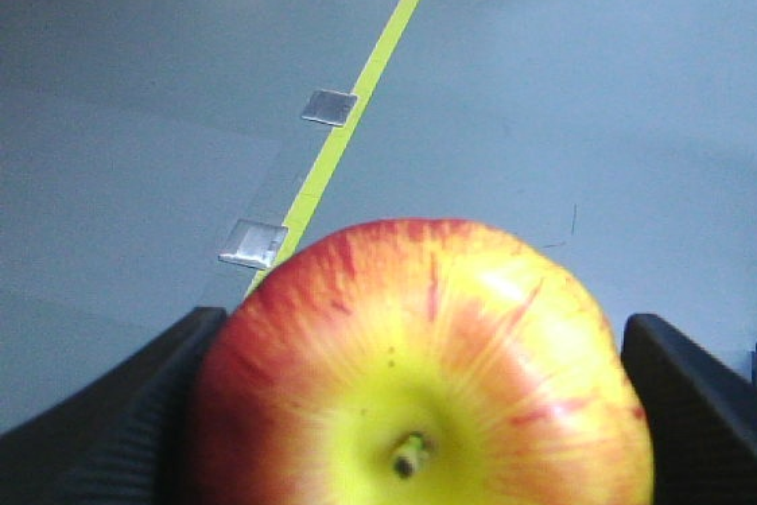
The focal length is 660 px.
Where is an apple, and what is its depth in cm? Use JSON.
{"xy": [420, 381], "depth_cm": 9.8}
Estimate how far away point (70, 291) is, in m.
1.403
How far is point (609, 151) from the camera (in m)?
1.617
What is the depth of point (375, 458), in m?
0.098
